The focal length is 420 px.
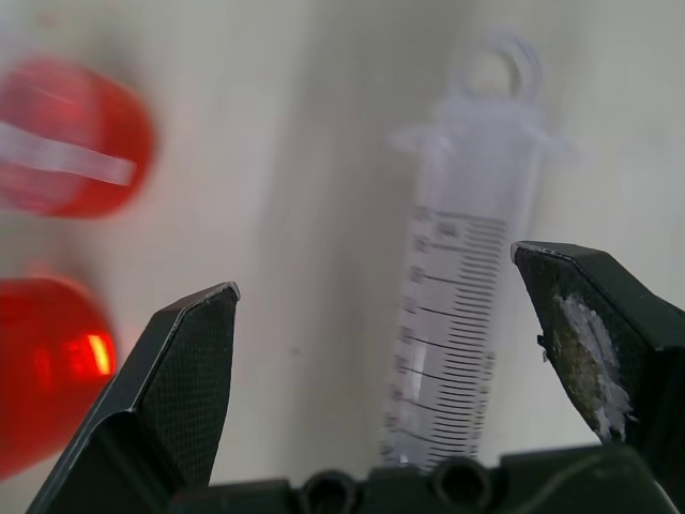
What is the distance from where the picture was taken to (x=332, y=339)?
0.153 m

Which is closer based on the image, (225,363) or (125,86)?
(225,363)

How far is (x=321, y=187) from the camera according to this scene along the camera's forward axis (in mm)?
156

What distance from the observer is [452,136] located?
13.4 cm

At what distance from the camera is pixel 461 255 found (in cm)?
12.8

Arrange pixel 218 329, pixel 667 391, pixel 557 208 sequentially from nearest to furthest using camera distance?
pixel 667 391
pixel 218 329
pixel 557 208

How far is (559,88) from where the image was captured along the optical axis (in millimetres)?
129

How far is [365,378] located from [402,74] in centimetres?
10.7

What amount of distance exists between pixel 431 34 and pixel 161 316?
0.127m

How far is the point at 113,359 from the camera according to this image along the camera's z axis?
0.587 feet

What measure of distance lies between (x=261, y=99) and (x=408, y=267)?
86 mm

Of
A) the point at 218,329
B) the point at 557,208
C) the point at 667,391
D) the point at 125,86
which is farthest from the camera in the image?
the point at 125,86

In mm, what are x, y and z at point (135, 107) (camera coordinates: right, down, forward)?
(-82, -61, 171)

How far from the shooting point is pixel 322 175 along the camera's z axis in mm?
156

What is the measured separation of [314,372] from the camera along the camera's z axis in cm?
15.4

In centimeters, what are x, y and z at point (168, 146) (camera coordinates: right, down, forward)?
(-6.9, -4.5, 17.1)

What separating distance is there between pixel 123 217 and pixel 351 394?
0.383 ft

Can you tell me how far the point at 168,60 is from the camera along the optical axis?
17.1 cm

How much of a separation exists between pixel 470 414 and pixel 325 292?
0.205 feet

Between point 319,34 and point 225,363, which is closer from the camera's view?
point 225,363

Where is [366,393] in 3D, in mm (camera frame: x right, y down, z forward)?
(10, 48, 148)

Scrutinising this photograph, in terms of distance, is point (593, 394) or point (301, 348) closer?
point (593, 394)
